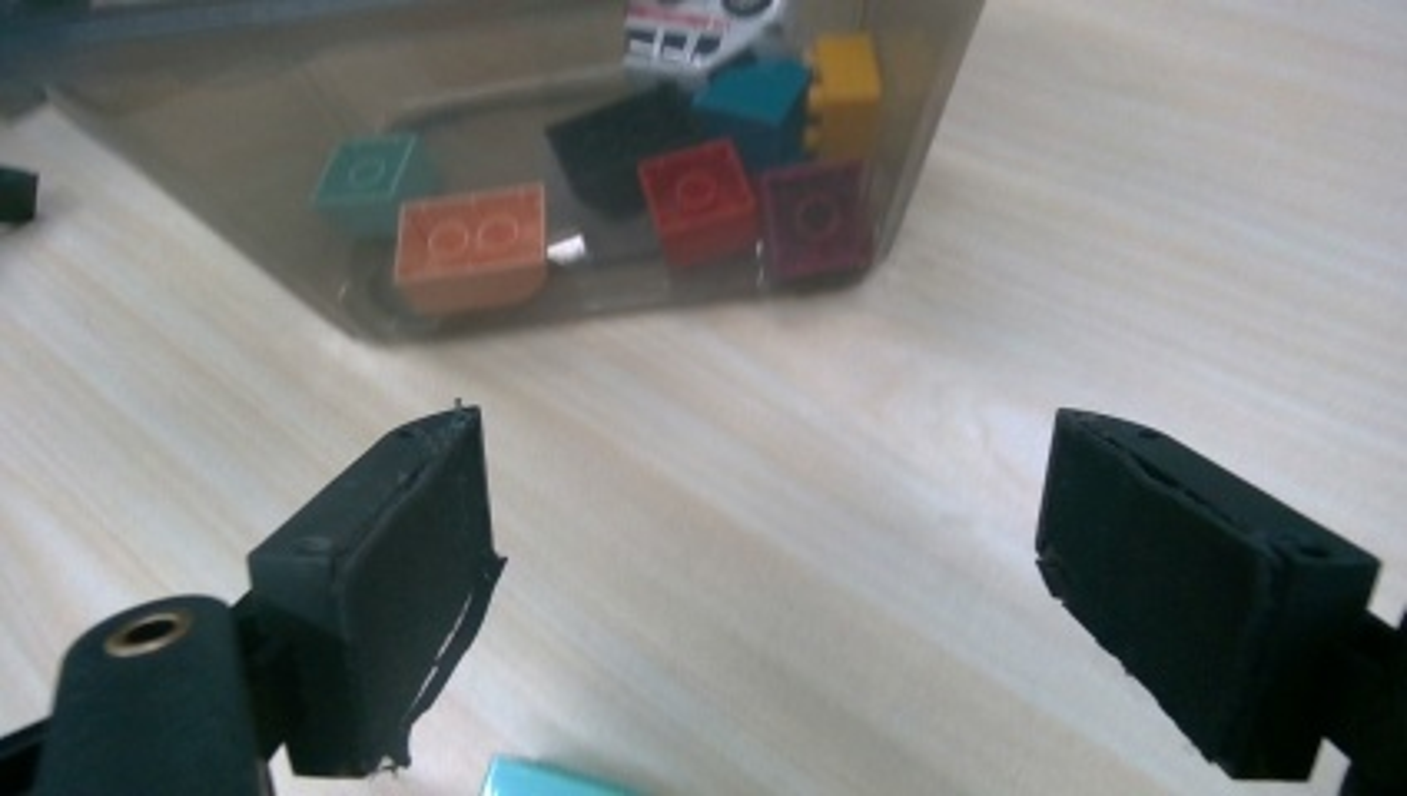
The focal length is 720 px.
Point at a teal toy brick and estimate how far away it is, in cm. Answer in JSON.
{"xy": [379, 174], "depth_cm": 17.2}
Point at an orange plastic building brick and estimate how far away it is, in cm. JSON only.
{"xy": [472, 250], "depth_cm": 20.3}
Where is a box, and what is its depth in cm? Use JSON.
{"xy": [313, 114], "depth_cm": 15.3}
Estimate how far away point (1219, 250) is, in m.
0.236
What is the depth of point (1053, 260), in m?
0.240
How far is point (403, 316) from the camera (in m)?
0.229
